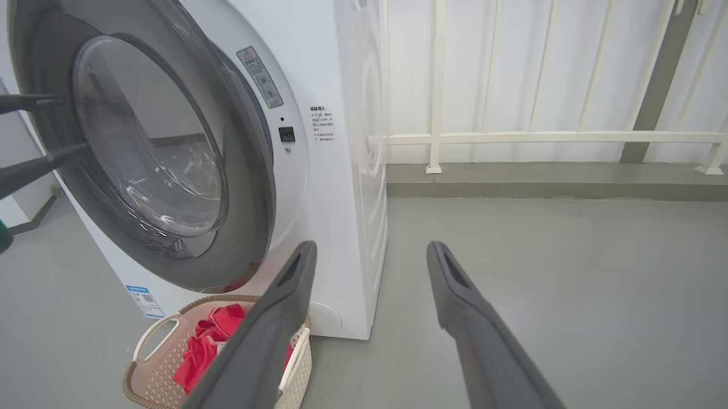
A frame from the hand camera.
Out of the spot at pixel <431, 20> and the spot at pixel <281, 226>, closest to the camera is the spot at pixel <281, 226>.
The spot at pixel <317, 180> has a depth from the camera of 16.9 inches.
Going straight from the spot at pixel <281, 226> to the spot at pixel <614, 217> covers 46.7 inches.
